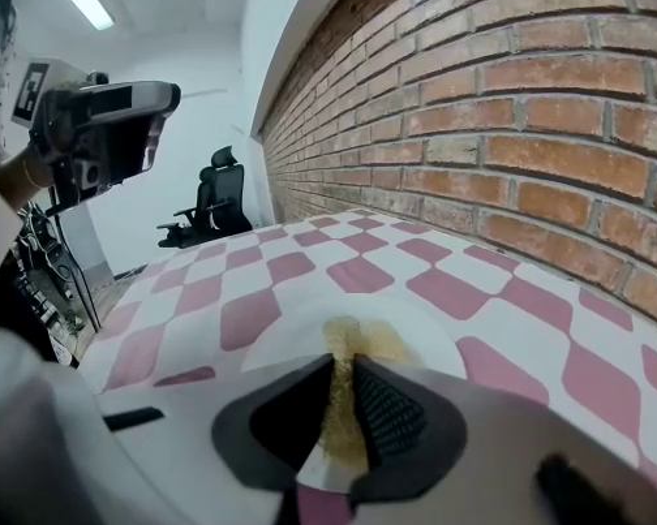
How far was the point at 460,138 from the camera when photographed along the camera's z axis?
257 millimetres

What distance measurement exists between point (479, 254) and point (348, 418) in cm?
29.0

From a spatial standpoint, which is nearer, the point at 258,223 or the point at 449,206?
the point at 449,206

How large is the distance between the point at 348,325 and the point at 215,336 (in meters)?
0.137

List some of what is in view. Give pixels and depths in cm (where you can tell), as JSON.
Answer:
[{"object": "yellow sponge", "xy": [347, 354], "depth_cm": 11.2}, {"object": "brick wall", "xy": [550, 121]}]

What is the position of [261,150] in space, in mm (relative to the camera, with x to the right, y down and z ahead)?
(-899, -1467, 2333)

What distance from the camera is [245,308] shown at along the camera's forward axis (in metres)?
0.213

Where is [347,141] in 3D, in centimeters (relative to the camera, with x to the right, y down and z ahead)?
(5.7, -39.4, 57.5)

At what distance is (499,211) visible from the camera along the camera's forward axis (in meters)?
0.237

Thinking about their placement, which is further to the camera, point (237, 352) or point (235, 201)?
point (235, 201)

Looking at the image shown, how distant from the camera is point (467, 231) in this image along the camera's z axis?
0.303 m

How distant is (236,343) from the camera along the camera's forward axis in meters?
0.167

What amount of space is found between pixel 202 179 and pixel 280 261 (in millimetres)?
1992

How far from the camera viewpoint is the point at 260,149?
7.627 ft

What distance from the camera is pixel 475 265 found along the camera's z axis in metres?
0.231

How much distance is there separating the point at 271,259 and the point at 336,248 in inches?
4.40

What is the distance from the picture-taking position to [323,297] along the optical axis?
0.658ft
